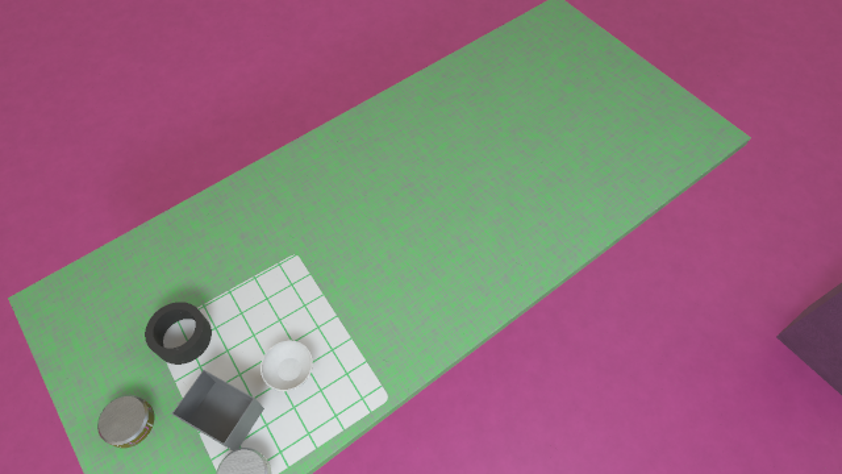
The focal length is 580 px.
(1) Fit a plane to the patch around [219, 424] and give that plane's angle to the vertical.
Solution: 90 degrees.
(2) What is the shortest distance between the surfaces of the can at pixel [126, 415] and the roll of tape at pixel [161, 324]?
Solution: 7.5 cm.
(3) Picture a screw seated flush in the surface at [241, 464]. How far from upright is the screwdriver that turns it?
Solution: 0 degrees.
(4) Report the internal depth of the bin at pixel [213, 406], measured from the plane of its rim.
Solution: 6.6 cm.
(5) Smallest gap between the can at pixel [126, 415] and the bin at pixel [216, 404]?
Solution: 5.5 cm.
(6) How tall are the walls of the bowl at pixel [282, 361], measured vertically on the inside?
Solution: 2.4 cm.
